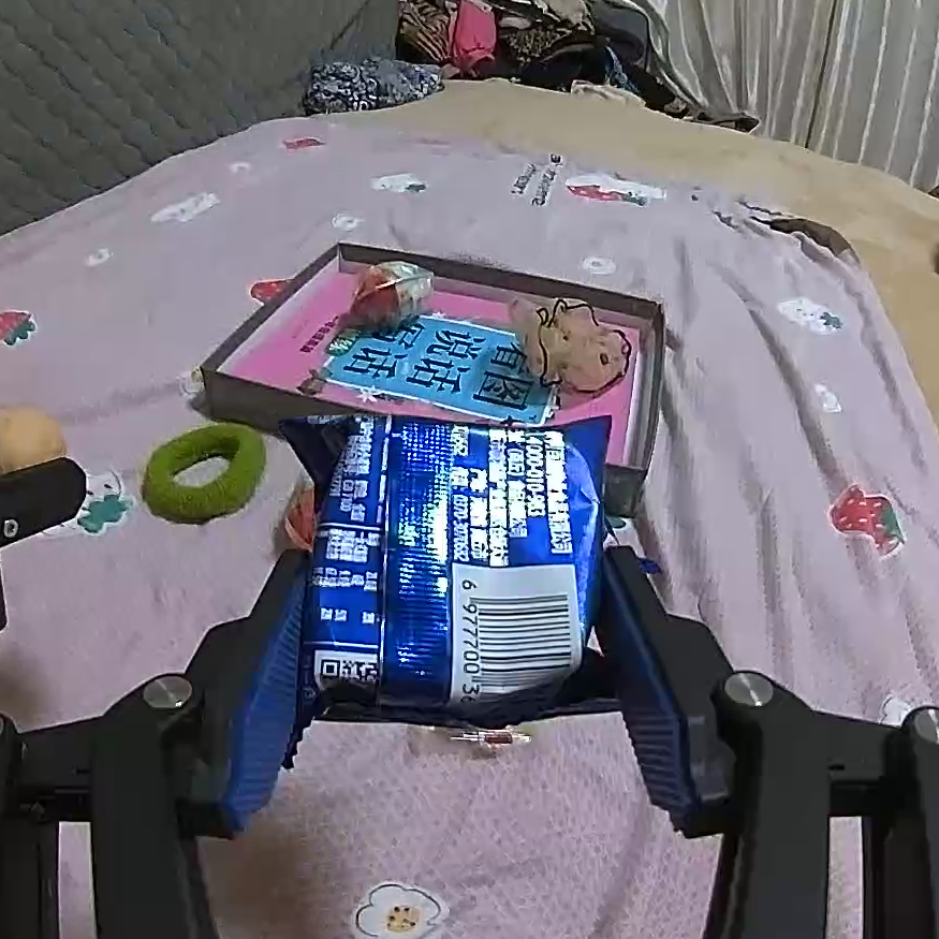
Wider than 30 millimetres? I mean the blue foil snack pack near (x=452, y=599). yes
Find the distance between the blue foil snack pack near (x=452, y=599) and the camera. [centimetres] 10.5 centimetres
